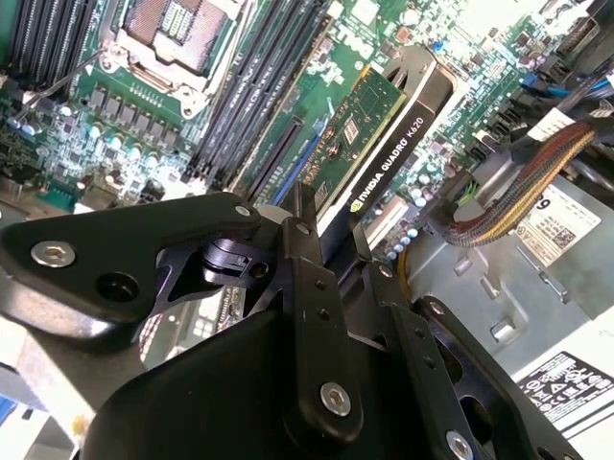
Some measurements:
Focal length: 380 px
1. camera to the point at (211, 359) distance pls
[mm] Roughly is fine.
67 mm
2. how far behind the point at (124, 333), depth-wise, is the point at (272, 158) (mm)? Roughly is fine.
216 mm
3. Tell me how far into the scene the point at (42, 185) sits, measured from the camera. [mm] Roughly is fine.
284 mm
4. Which of the point at (581, 21) and the point at (306, 209) is at the greater distance from the camera?
the point at (581, 21)
